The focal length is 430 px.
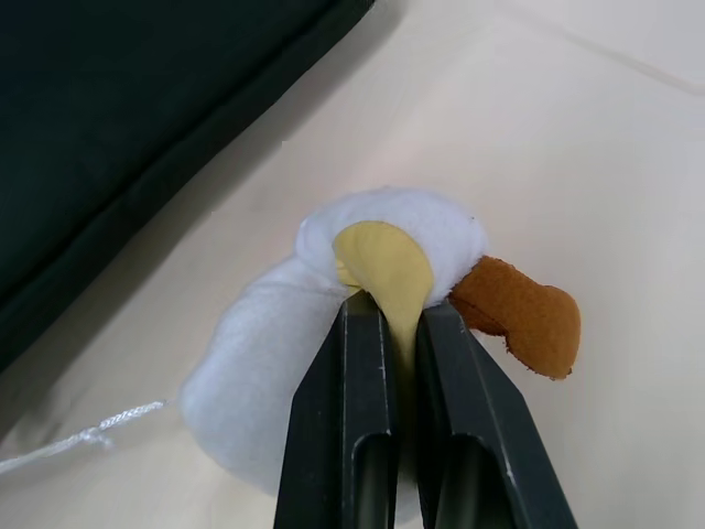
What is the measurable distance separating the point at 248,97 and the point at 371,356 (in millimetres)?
98

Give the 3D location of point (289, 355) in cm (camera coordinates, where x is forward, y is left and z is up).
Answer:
(9.3, 1.3, -2.0)

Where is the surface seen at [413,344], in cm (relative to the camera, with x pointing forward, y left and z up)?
(7.5, -1.1, -1.4)

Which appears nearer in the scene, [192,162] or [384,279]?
[384,279]

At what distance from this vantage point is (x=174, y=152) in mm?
120

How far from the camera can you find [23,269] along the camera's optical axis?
10.2 cm

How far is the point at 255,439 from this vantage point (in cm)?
9.0

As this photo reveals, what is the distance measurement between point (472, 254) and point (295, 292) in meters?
0.040

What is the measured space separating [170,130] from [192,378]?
65mm

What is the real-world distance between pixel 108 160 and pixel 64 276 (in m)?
0.032

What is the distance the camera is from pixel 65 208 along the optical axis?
0.343 feet

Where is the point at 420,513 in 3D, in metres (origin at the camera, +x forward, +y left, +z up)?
(0.074, -0.012, -0.043)

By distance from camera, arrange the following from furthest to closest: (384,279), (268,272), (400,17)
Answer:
(400,17), (268,272), (384,279)

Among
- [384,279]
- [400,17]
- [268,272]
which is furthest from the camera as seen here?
[400,17]

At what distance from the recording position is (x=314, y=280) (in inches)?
3.89

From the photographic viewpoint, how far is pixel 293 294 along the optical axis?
99 millimetres

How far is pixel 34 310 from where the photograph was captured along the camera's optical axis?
0.352ft

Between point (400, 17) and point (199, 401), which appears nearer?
point (199, 401)

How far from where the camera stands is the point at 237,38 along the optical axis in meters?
0.123

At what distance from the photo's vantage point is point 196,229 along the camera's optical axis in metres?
0.126

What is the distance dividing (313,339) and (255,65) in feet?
0.288
